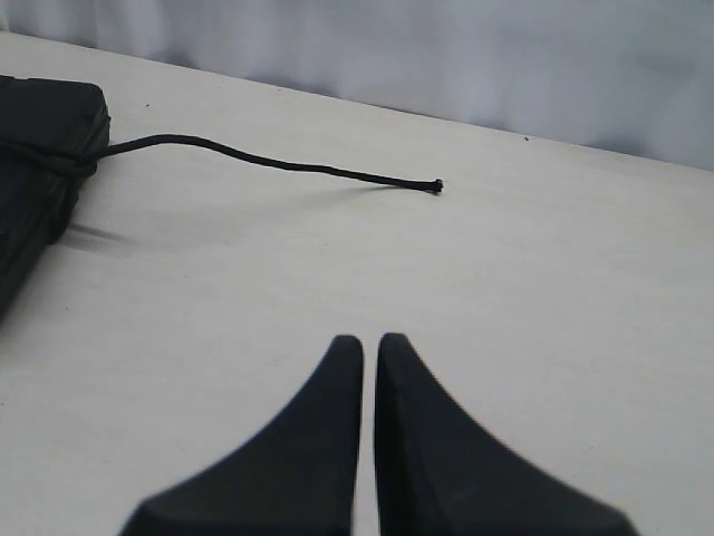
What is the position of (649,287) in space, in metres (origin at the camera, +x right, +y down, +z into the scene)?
(0.254, 0.035, 0.479)

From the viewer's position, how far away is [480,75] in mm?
678

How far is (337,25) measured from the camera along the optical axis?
26.49 inches

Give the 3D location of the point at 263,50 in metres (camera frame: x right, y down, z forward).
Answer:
(-0.117, -0.250, 0.705)

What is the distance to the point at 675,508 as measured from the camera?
307 mm

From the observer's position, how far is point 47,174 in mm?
376

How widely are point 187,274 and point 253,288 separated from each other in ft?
0.161

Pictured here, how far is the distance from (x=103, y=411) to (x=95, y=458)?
28mm

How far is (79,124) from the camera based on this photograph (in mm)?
450

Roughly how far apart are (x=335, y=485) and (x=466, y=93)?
68.3 cm

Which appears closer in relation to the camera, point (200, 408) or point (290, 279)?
point (200, 408)

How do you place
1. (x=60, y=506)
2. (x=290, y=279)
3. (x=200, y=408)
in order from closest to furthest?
1. (x=60, y=506)
2. (x=200, y=408)
3. (x=290, y=279)

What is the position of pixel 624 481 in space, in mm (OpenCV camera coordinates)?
(153, 134, 315)

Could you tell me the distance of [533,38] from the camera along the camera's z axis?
2.120 ft

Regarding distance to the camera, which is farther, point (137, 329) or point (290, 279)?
point (290, 279)

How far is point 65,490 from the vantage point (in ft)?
0.865

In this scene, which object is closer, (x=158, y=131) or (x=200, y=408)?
(x=200, y=408)

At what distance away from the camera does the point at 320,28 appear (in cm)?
67.8

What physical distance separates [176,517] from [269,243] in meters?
0.397

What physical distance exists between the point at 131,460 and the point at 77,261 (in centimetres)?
17.1

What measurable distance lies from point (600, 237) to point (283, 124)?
14.07 inches

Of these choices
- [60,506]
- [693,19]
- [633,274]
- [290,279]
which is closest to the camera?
[60,506]

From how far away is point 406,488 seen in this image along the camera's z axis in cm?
6.8
